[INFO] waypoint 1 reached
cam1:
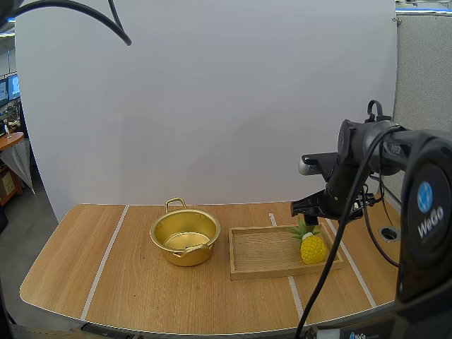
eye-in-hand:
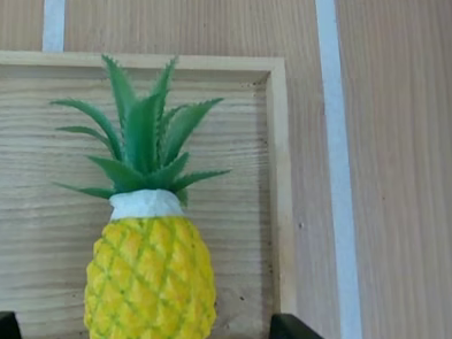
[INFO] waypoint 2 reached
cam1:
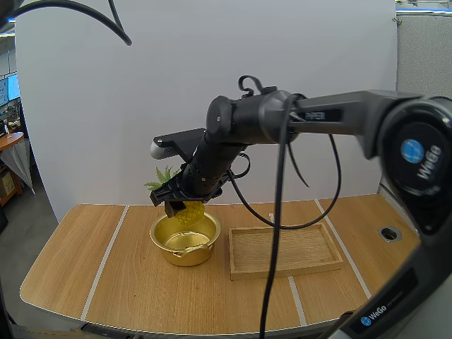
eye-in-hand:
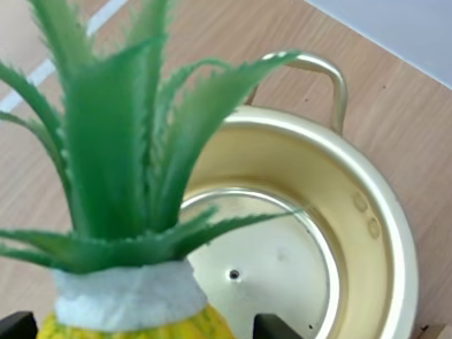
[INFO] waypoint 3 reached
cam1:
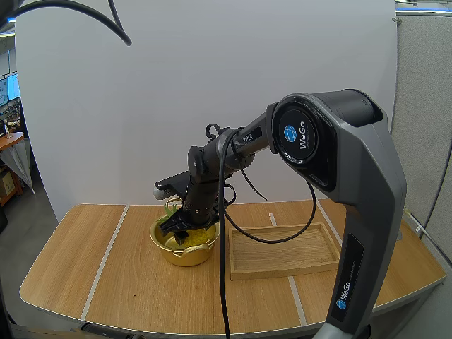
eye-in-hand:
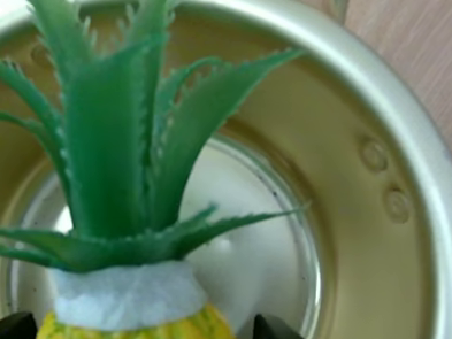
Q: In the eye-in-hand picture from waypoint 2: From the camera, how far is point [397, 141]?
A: 12.2 inches
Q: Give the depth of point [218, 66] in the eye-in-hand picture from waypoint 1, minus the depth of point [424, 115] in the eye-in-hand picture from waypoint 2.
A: -2.9 inches
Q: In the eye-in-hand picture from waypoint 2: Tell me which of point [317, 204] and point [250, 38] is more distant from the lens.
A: point [250, 38]
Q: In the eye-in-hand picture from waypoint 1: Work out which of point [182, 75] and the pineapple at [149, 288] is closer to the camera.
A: the pineapple at [149, 288]
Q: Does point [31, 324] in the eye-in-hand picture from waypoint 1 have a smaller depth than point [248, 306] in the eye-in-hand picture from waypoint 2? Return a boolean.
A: true
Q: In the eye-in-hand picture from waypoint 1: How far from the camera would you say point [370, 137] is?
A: 10.6 inches
